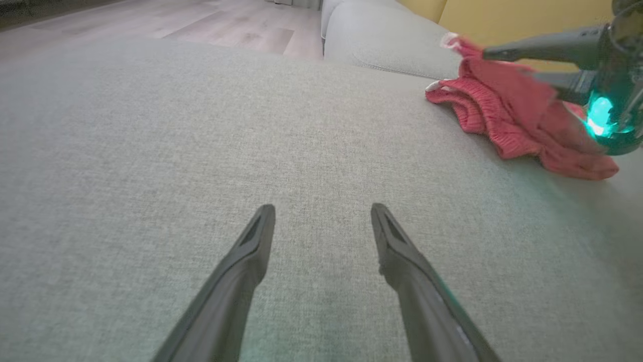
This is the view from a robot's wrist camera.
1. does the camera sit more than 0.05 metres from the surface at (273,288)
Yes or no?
yes
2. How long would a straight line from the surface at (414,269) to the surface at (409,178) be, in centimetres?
approx. 12.6 centimetres
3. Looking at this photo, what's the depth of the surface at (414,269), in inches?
approx. 2.9 inches
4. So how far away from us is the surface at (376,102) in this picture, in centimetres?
approx. 26.9 centimetres
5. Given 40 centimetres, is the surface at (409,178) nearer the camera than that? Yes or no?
yes
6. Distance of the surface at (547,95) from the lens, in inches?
approx. 7.9 inches
